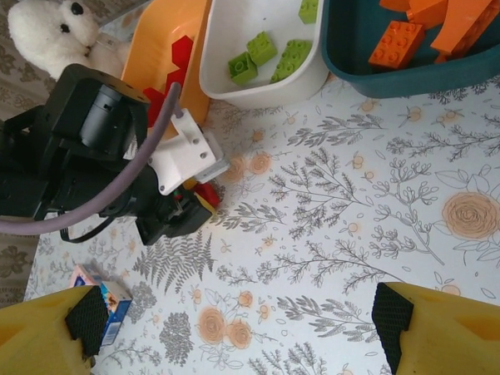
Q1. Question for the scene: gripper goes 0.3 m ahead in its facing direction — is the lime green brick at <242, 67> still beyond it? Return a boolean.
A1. true

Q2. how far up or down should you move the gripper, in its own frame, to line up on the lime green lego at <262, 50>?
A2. Move 4 cm up.

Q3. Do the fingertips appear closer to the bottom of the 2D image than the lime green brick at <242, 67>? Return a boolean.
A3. True.

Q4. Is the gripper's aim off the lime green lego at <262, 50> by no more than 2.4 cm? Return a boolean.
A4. false

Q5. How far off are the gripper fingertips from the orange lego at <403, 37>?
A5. 33 cm.

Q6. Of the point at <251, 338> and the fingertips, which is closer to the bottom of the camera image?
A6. The point at <251, 338> is closer to the bottom edge than the fingertips.

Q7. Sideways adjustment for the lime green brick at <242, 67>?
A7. 1 cm right or so.

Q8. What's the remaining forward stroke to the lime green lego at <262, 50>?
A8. Approximately 38 cm.

